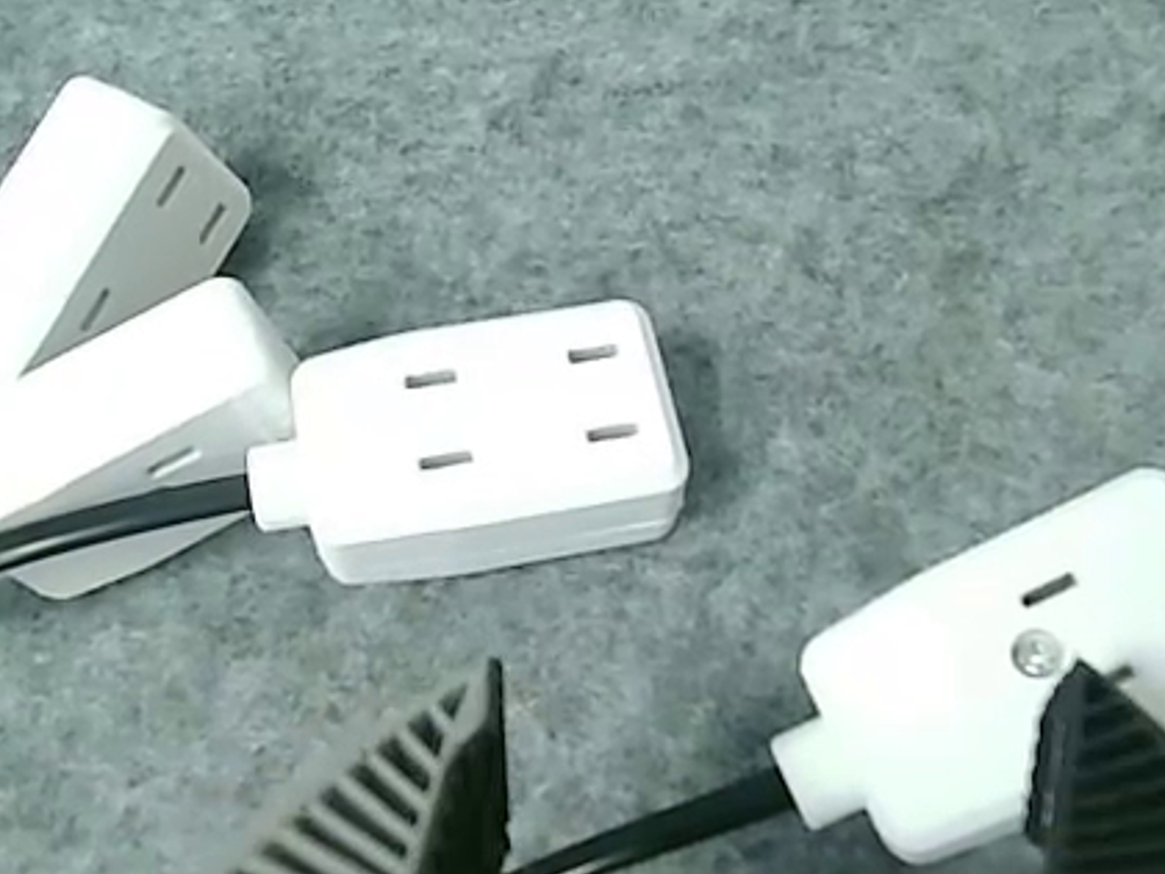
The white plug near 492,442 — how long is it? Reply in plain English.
It's about 58 mm long.
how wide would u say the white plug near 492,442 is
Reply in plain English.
It measures about 34 mm.
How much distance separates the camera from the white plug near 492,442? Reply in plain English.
Its depth is about 167 mm.
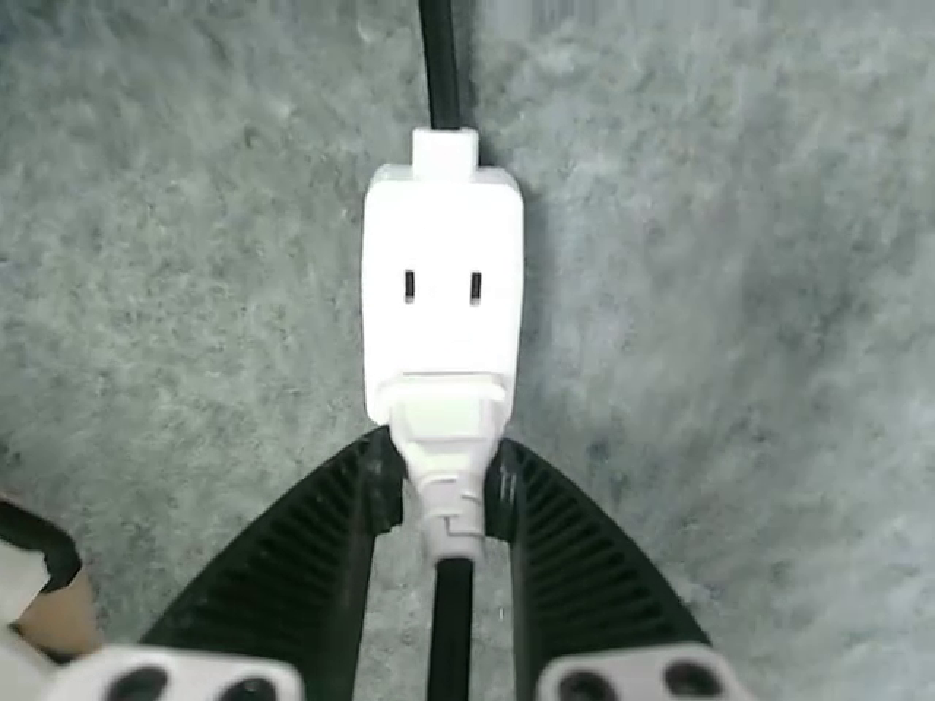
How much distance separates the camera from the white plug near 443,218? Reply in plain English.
Its depth is about 108 mm.
